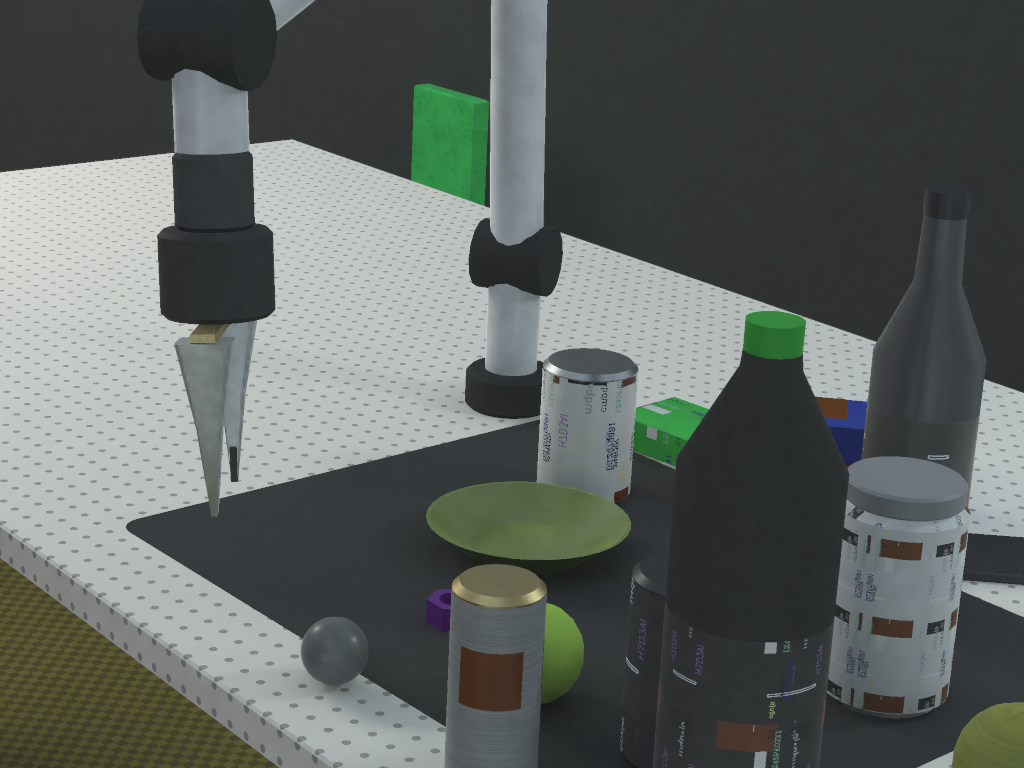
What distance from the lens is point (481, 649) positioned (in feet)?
3.756

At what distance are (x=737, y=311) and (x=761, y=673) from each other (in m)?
1.134

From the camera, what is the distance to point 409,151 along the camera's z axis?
4351mm

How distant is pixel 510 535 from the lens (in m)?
1.555

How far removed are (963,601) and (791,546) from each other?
0.496m

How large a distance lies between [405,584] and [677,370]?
0.565m

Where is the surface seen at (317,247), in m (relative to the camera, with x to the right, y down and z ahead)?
(-0.216, -0.152, 2.324)

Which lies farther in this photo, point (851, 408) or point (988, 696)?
point (851, 408)

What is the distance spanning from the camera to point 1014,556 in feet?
5.088

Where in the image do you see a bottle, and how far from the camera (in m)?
[753, 568], 1.037 m

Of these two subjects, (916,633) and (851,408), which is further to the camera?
(851,408)

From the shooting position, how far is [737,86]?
13.870 feet

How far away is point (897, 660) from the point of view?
1294mm

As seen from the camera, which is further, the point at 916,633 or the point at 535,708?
the point at 916,633

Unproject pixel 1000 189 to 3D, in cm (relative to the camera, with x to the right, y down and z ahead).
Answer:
(98.8, -39.4, 422.9)

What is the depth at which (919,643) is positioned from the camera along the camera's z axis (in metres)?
1.292

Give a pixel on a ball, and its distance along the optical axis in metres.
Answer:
(334, 650), 1.298 metres

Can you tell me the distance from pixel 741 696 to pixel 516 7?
79.4 centimetres

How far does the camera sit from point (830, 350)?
2047mm
